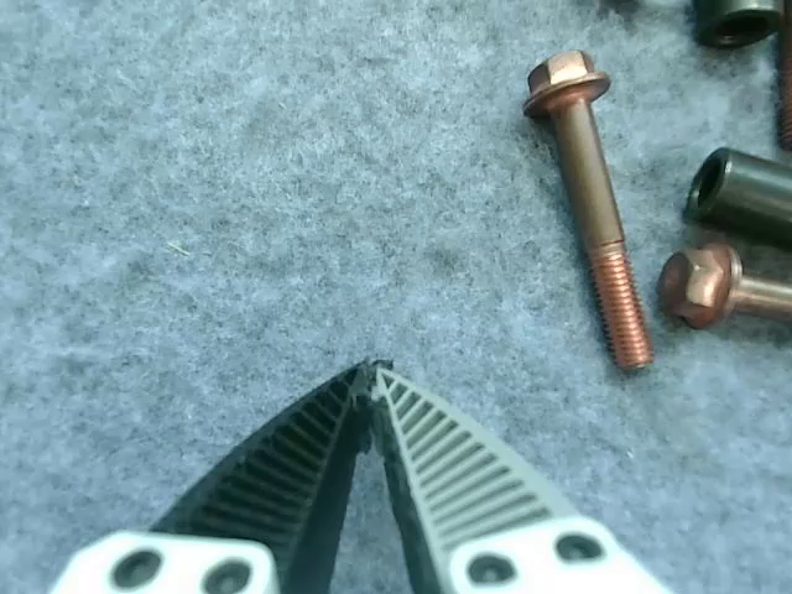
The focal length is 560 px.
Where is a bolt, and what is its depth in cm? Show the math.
Pixel: (702, 287)
Edge pixels: (720, 243), (728, 315)
Apparent size = √((728 − 720)² + (315 − 243)²) = 72 px
Actual size ≈ 1.6 cm
Depth = focal length × actual size / apparent size = 560 × 1.6 / 72 = 12.4 cm
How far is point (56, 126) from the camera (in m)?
0.145
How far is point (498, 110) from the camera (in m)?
0.143
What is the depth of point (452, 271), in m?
0.139
